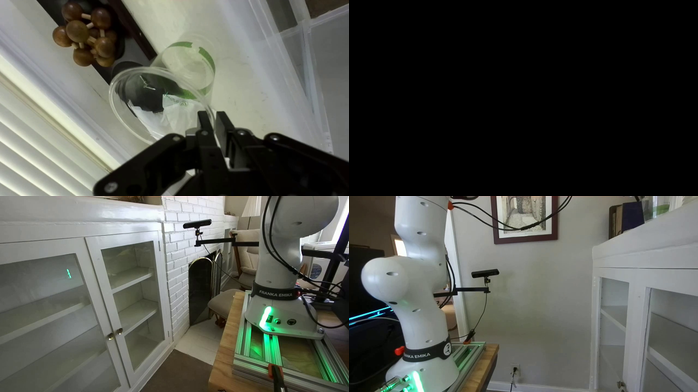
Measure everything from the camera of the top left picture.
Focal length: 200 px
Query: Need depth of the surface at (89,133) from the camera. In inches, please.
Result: Close to 12.5 in.
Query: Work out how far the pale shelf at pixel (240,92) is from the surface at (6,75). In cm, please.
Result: Looks like 33.1 cm.
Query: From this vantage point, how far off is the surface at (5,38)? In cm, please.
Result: Around 27.0 cm.
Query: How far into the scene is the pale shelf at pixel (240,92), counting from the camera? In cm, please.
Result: 25.2 cm or so.
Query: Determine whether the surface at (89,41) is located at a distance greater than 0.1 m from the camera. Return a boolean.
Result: True
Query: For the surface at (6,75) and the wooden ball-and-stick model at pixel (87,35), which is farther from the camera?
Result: The surface at (6,75), I'd say.
